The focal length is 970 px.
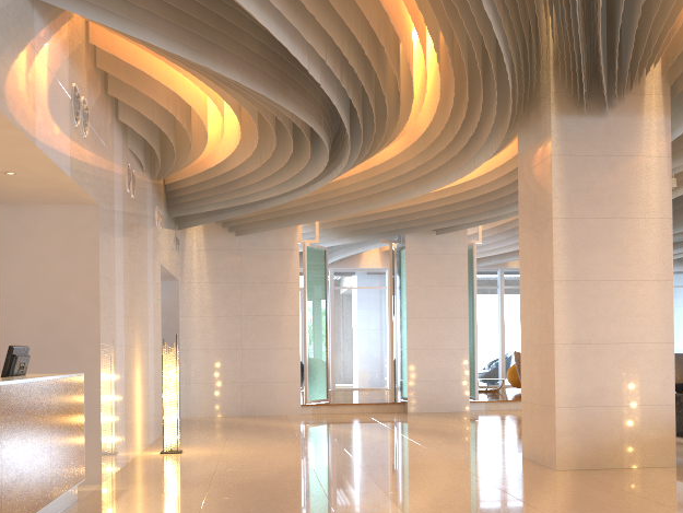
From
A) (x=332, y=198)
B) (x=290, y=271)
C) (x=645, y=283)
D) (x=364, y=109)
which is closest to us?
(x=645, y=283)

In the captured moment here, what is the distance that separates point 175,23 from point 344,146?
451cm

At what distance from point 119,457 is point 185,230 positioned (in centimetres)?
936

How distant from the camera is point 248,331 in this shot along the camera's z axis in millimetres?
19012

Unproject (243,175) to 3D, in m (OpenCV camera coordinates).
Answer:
(-1.40, -1.14, 14.14)

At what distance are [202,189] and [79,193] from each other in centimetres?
675

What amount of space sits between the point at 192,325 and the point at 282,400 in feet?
7.46

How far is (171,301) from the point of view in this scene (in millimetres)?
18361

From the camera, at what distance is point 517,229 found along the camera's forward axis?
20.5 metres

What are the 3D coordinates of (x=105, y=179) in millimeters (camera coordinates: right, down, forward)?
(-2293, -733, 9682)

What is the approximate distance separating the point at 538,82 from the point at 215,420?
32.4 ft

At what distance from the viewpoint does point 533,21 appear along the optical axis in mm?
8558

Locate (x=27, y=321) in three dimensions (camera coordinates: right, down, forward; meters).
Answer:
(-2.89, 0.60, 9.08)

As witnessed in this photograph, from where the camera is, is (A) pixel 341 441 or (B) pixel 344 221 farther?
(B) pixel 344 221

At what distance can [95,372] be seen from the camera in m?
9.08

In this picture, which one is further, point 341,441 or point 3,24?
point 341,441

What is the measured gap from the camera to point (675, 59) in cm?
956

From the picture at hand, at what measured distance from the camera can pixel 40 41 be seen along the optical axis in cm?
694

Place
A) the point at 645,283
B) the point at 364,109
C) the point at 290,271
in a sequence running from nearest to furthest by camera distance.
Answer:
the point at 645,283, the point at 364,109, the point at 290,271

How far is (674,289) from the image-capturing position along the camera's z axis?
27530 millimetres

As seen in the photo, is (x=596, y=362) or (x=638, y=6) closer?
(x=638, y=6)

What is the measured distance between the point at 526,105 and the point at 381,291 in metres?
16.8

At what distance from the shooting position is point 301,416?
60.6 feet
